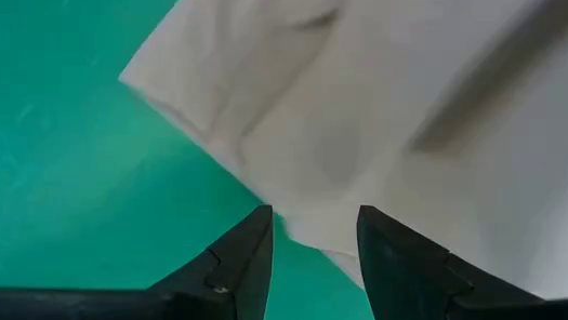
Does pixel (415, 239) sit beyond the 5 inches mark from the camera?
No.
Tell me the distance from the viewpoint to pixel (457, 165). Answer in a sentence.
Pixel (457, 165) lies at roughly 0.168 metres from the camera.
